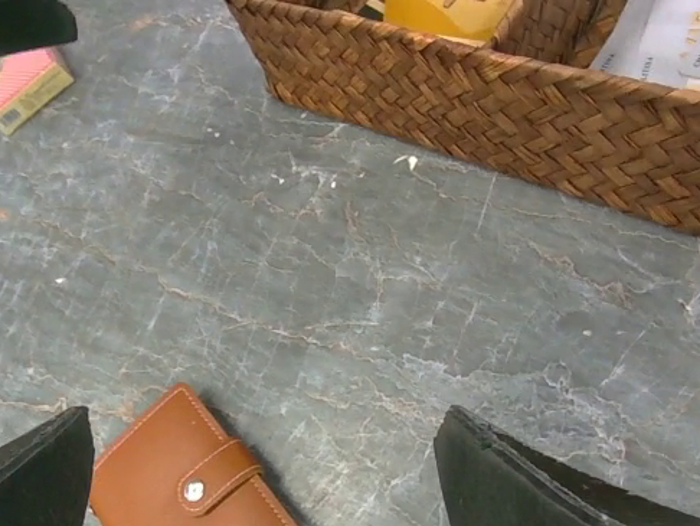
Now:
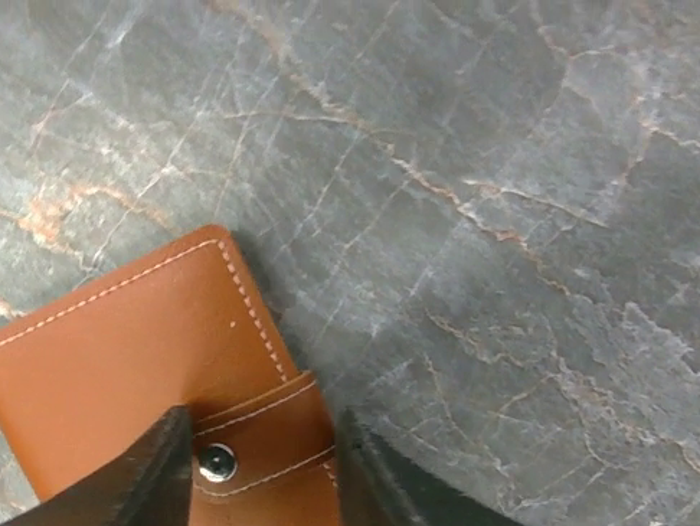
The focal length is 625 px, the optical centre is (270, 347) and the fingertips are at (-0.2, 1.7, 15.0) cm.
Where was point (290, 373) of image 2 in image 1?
[226, 440]
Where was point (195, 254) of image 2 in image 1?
[173, 397]
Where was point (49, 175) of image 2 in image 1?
[127, 388]
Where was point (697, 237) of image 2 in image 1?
[423, 313]
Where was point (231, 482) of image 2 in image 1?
[201, 499]
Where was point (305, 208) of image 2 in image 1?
[238, 365]
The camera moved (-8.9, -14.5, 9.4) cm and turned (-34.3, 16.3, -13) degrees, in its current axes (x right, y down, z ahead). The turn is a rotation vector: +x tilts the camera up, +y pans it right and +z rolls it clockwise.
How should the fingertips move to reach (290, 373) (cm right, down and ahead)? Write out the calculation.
Match in image 1: (226, 440)
Lens distortion: small
Without the rotation = (226, 440) rotated by (34.3, -16.3, 13) degrees = (43, -2)
Parallax in y = -2 - 373 = -375 px
Pixels from centre = -2 - 347 = -349 px
Depth = (focal length × move down - pixels from centre × move ahead) / parallax = (625 × (-14.5) - (-349) × 9.4) / (-375) = (-9062.5 - (-3280.6)) / (-375) = -5781.9 / (-375) = 15.4 cm
Right of the camera = (x - centre x) × depth / focal length = (290 - 270) × 15.4 / 625 = 0.5 cm
Down from the camera = (y - centre y) × depth / focal length = (373 - 347) × 15.4 / 625 = 0.6 cm
Offset = (right, down, depth) - fingertips = (0.5, 0.6, 15.4) - (-0.2, 1.7, 15.0) = (0.7, -1.1, 0.4) cm
Between the fingers? maybe
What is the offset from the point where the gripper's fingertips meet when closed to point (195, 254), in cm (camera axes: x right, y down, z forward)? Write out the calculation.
Match in image 1: (173, 397)
Lens distortion: small
Without the rotation = (173, 397) rotated by (34.3, -16.3, 13) degrees = (-23, -84)
Parallax in y = -84 - 254 = -338 px
Pixels from centre = -84 - 347 = -431 px
Depth = (focal length × move down - pixels from centre × move ahead) / parallax = (625 × (-14.5) - (-431) × 9.4) / (-338) = (-9062.5 - (-4051.4)) / (-338) = -5011.1 / (-338) = 14.8 cm
Right of the camera = (x - centre x) × depth / focal length = (195 - 270) × 14.8 / 625 = -1.8 cm
Down from the camera = (y - centre y) × depth / focal length = (254 - 347) × 14.8 / 625 = -2.2 cm
Offset = (right, down, depth) - fingertips = (-1.8, -2.2, 14.8) - (-0.2, 1.7, 15.0) = (-1.6, -3.9, -0.2) cm
Between the fingers? no
